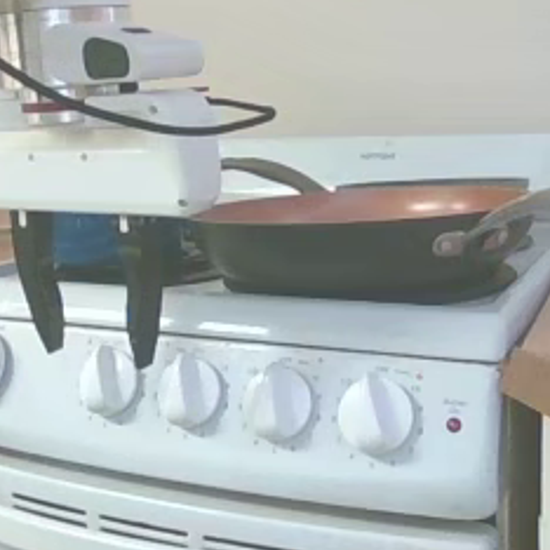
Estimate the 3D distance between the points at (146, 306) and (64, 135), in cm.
11.9
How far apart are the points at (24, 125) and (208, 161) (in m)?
0.132
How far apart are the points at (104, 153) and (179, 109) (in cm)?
6.1
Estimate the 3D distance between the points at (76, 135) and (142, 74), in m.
0.077
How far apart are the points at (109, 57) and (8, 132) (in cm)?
11.4
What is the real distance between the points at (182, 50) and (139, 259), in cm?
12.9
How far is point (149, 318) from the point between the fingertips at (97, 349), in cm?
5.4
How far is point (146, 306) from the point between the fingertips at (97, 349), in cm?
6.0
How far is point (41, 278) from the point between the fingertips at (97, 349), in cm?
6.0
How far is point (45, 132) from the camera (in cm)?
58.8
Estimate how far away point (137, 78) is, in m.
0.522
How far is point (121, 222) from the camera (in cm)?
57.2
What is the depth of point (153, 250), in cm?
57.5
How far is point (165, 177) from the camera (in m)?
0.538
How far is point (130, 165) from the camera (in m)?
0.552
